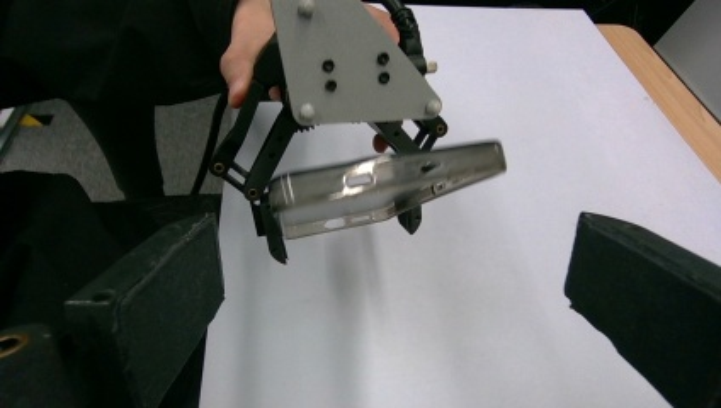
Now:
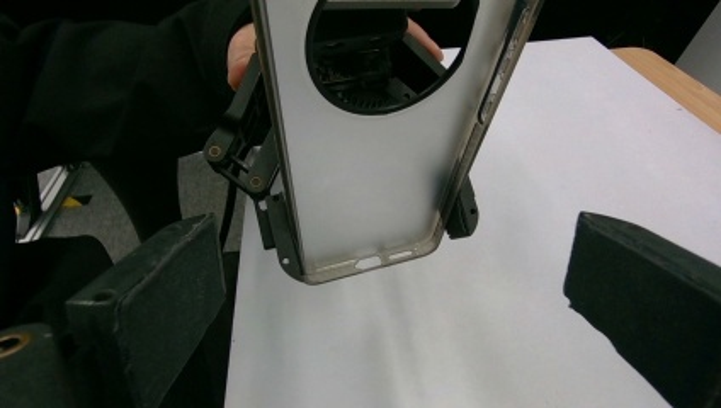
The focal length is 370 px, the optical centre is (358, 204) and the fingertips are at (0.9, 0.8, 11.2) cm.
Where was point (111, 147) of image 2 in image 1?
[97, 92]
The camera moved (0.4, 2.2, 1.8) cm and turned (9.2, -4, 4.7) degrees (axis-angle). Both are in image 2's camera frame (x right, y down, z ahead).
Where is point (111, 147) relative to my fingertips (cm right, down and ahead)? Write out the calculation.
In image 1: (97, 92)
Lens distortion: small
With the camera's turn undone = (97, 92) rotated by (-9.2, 4, -4.7) degrees = (136, 177)
Parallax in y = 177 − 147 = 30 px
Pixels from centre = 177 − 204 = -27 px
Depth = (focal length × move down − pixels from centre × move ahead) / parallax = (370 × 2.2 − (-27) × 1.8) / 30 = (814 − (-48.6)) / 30 = 862.6 / 30 = 28.8 cm
Right of the camera ≈ -19.5 cm
Down from the camera ≈ -4.6 cm
From the fingertips = (right, down, depth) − fingertips = (-19.5, -4.6, 28.8) − (0.9, 0.8, 11.2) = (-20.4, -5.4, 17.6) cm
Would closing now pinch that exact spot? no
